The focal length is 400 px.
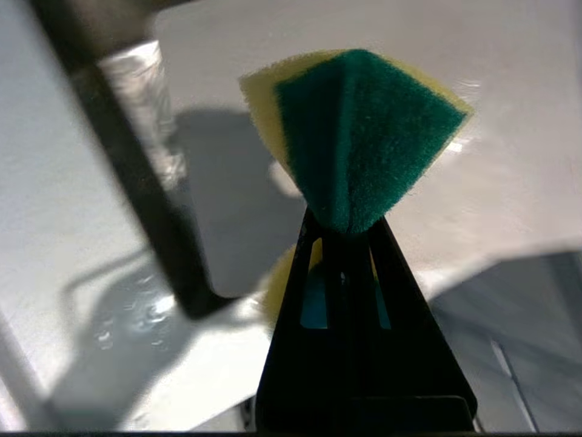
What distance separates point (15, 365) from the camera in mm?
396

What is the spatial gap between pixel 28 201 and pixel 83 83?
0.461 ft

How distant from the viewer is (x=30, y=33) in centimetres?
43.3

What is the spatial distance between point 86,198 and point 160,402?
230mm

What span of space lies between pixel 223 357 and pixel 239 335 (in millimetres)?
29

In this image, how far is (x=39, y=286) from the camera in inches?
16.36

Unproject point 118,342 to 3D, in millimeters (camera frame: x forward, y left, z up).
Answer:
(419, 181, -130)

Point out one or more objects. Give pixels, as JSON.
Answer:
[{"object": "sponge", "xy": [354, 128]}]

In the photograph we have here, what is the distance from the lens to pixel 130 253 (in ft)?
1.385

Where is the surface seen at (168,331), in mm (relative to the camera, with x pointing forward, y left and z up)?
(425, 130, -120)

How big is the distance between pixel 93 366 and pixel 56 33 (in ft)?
1.182

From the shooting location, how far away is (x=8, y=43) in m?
0.429

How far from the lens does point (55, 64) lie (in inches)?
17.23

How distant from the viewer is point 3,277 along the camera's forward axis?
1.357 feet

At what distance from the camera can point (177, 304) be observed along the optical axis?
428mm
